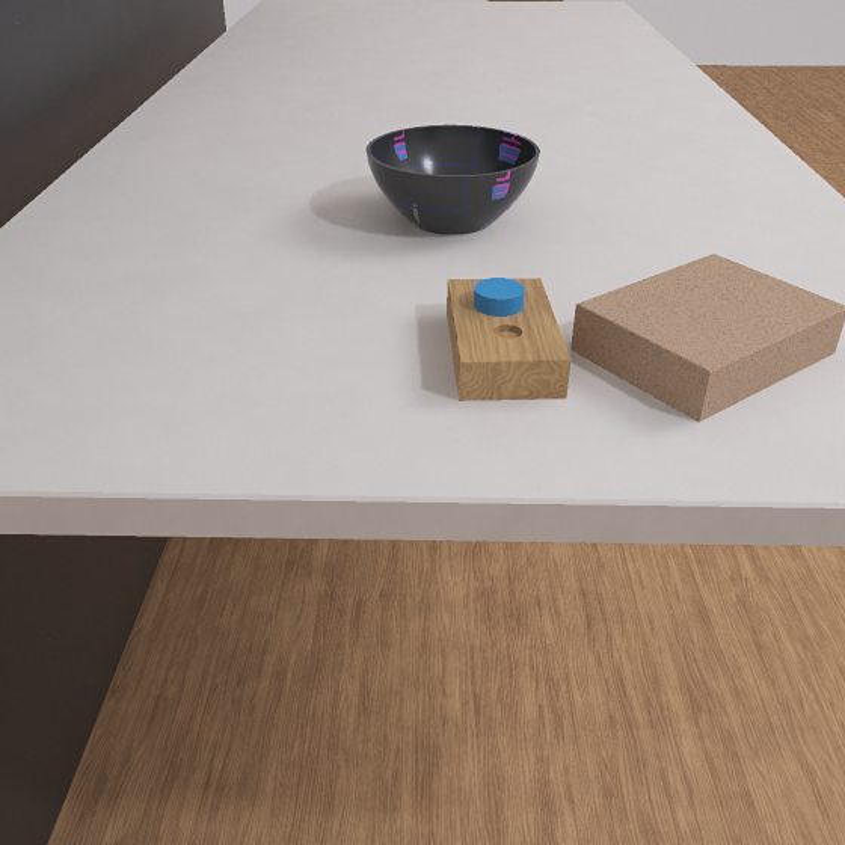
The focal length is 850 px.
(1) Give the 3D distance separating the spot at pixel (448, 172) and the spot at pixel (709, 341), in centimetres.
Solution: 37.2
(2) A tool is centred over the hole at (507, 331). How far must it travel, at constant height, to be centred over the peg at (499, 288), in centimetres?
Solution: 3.6
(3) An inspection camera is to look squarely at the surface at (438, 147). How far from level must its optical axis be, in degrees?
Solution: 21
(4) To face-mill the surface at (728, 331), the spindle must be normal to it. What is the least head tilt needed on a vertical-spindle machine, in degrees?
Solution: 0
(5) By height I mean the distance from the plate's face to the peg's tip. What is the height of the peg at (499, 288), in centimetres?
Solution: 1.2
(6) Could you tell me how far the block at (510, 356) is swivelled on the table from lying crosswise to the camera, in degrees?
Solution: 88
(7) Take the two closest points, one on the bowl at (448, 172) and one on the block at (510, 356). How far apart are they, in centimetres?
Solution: 11.5
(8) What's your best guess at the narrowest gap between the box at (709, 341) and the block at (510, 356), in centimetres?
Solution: 1.3
